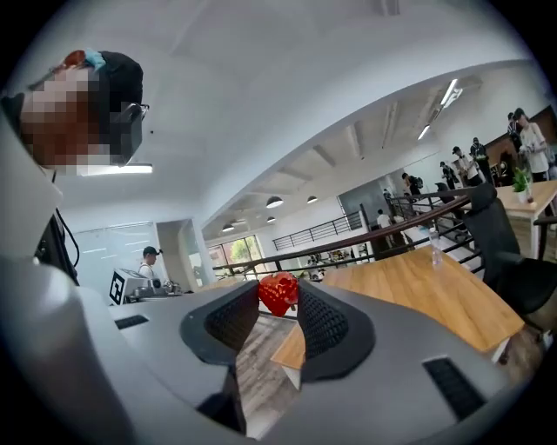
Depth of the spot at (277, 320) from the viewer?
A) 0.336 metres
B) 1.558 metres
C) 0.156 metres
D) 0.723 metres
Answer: B
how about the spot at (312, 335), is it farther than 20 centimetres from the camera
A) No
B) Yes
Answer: A
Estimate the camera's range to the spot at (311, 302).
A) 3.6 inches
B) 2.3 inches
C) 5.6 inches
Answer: A
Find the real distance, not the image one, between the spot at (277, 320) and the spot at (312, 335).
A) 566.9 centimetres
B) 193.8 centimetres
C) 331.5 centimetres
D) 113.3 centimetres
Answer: B
